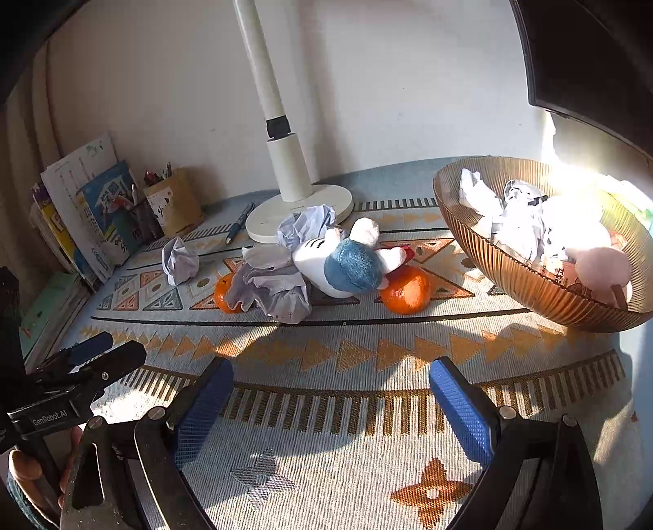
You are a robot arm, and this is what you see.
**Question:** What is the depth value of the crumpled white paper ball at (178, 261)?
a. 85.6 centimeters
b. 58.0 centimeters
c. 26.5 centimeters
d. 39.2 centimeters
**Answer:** c. 26.5 centimeters

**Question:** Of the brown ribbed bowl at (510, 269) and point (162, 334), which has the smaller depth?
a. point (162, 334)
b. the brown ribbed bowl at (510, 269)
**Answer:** b. the brown ribbed bowl at (510, 269)

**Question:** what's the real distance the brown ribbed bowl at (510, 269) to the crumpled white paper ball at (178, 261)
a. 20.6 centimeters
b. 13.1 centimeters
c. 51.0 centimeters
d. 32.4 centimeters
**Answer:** d. 32.4 centimeters

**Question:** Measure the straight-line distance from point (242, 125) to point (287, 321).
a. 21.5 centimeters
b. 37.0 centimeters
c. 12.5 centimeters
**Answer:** b. 37.0 centimeters

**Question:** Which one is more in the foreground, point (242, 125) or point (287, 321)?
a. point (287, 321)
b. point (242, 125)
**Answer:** a. point (287, 321)

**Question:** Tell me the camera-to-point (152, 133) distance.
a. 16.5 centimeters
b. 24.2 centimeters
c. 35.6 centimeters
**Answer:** c. 35.6 centimeters

